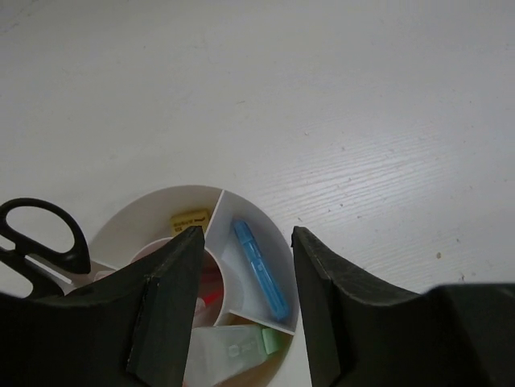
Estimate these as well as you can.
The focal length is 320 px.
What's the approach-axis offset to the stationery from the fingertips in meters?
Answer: 0.014 meters.
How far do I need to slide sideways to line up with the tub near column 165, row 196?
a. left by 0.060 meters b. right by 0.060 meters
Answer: a
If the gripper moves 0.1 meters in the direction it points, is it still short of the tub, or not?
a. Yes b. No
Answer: b
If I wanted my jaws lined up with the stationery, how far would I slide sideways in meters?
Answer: Right by 0.006 meters.
